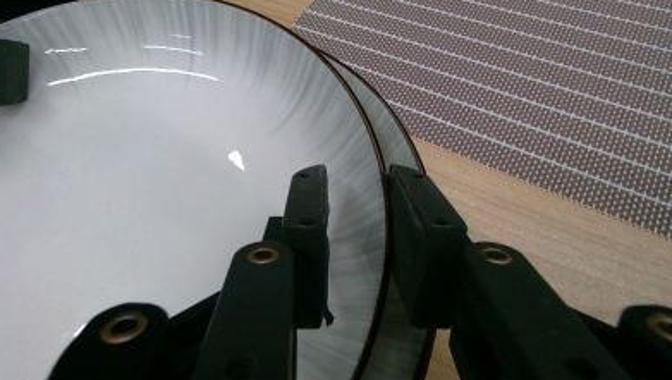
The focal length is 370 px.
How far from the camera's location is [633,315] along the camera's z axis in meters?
0.059

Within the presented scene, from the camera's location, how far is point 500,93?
0.544ft

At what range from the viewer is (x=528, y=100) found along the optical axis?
163 millimetres

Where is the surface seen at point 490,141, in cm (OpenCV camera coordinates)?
(6.4, -2.0, 15.6)

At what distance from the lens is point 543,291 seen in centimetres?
6.3

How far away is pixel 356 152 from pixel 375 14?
0.387ft

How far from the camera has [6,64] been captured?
13.1cm

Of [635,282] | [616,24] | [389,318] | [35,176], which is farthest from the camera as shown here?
[616,24]

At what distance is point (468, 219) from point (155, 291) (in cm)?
11.5

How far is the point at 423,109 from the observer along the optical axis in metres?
0.166

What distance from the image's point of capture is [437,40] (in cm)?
18.4

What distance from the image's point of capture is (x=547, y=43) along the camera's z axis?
0.577ft

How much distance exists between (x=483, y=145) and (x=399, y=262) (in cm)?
8.9

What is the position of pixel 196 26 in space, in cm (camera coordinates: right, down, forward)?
(-5.6, -6.6, 14.8)

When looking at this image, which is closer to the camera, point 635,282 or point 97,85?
point 635,282

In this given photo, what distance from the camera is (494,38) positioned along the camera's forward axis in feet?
0.591

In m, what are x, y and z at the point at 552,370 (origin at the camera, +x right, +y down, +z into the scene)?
(0.027, 0.023, 0.048)

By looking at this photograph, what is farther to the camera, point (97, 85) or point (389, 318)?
point (97, 85)

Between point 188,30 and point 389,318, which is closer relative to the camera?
point 389,318

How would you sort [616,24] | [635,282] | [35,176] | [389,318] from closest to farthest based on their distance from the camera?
[389,318], [635,282], [35,176], [616,24]

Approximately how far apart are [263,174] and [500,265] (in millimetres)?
97

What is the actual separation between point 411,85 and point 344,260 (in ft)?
0.336

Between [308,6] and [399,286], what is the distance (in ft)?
0.576
